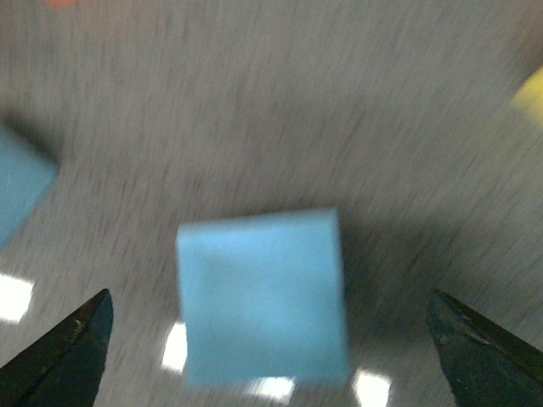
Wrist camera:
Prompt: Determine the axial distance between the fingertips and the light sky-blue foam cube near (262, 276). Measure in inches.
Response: 1.2

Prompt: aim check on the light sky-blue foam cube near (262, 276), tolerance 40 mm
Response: yep

